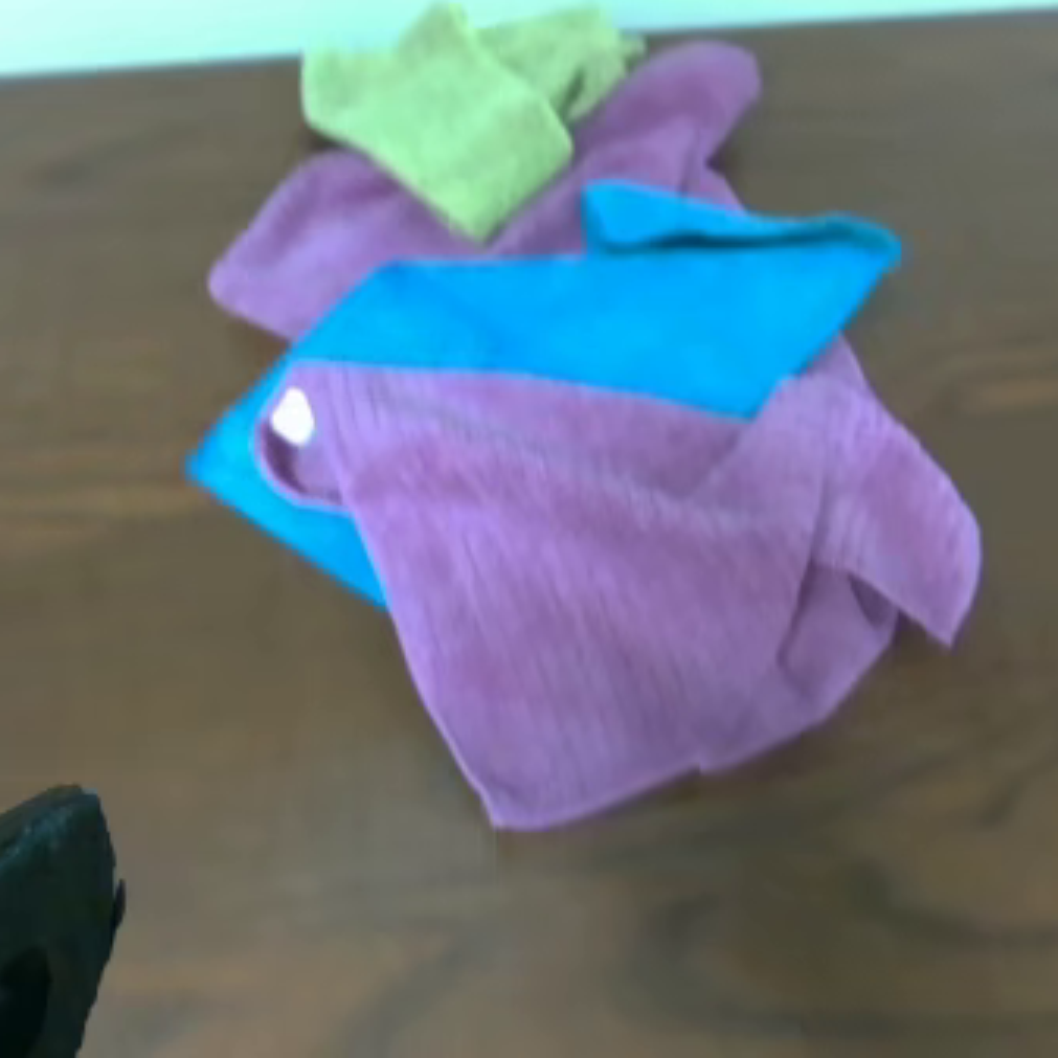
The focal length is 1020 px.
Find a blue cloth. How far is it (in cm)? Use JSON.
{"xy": [707, 293], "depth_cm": 43.5}
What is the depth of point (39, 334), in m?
0.460
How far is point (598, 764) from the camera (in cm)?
34.1
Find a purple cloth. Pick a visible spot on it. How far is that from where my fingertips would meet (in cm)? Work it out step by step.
Where the fingertips would meet: pixel (588, 862), depth ≈ 9.5 cm
Purple cloth: pixel (657, 560), depth ≈ 35.7 cm
Forward = object depth - fingertip depth = 35.7 - 9.5 = 26.2 cm
Right of the fingertips ≈ 2.4 cm
Down from the fingertips ≈ -1.0 cm
Straight-line distance = sqrt(forward^2 + right^2 + down^2) = sqrt(26.2^2 + 2.4^2 + (-1.0)^2) = 26.3 cm
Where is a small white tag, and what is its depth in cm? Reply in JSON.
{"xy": [296, 412], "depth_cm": 41.0}
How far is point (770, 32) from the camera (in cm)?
66.4
